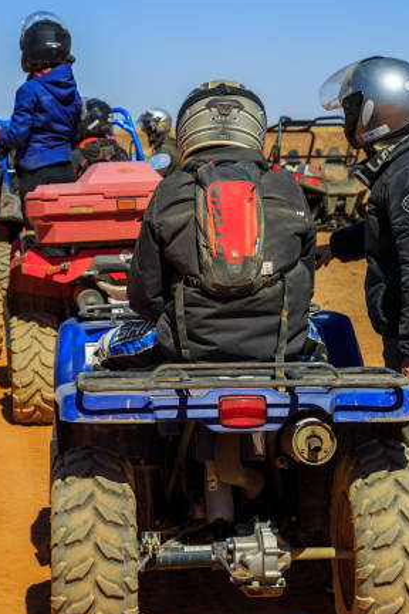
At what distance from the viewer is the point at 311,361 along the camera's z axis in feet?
12.5

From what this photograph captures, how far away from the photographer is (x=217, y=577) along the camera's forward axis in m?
4.78

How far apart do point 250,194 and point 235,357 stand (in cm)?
57

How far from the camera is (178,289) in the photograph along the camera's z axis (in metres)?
3.71

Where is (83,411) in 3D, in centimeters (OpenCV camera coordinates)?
(-41, 35, 359)

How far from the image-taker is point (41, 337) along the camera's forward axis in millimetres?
7354

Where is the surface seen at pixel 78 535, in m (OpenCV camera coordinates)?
(-0.42, 0.76, 3.61)

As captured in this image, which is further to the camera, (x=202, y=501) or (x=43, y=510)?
(x=43, y=510)

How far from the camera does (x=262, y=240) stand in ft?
12.1

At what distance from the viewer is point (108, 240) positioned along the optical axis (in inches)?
279

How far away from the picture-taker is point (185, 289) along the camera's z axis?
147 inches

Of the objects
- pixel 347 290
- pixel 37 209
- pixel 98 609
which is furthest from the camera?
pixel 347 290

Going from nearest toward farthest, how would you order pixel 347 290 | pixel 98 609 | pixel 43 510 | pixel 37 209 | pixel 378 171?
pixel 98 609
pixel 378 171
pixel 43 510
pixel 37 209
pixel 347 290

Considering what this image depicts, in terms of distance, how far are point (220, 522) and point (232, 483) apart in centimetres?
17

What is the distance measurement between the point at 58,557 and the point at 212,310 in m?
0.98

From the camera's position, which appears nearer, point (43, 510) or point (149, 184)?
point (43, 510)

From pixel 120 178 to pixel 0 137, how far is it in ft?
5.70

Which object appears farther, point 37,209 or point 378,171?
point 37,209

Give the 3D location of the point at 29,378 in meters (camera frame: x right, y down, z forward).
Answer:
(-1.19, 0.49, 7.24)

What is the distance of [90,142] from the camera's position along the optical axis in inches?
377

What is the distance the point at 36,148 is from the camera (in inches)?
328

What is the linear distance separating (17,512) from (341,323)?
81.8 inches

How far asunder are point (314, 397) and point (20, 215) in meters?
8.05
